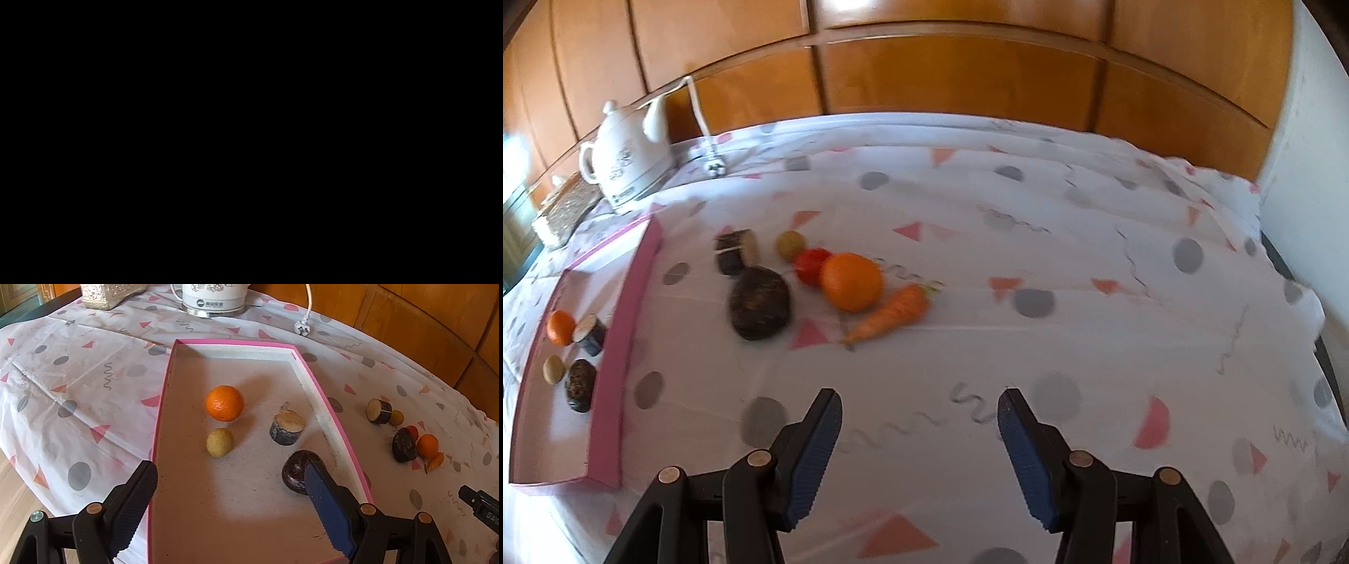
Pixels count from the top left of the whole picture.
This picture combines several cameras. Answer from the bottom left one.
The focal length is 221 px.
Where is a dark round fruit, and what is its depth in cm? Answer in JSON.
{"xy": [299, 470], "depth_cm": 18.3}
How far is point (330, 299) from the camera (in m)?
0.47
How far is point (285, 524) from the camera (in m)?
0.17
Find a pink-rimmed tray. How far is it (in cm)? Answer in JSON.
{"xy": [323, 401], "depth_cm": 25.3}
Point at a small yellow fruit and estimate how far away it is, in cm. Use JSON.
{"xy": [220, 442], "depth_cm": 19.9}
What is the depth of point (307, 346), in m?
0.39
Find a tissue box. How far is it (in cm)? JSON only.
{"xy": [113, 285], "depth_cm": 44.1}
